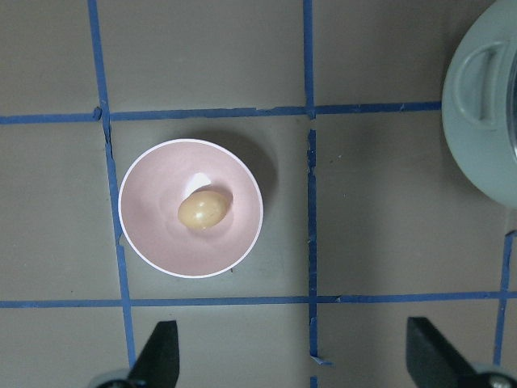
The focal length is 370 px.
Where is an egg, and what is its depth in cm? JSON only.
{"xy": [205, 208], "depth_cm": 41.7}
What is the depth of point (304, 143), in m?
0.44
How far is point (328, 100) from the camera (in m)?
0.43
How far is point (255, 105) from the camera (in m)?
0.43
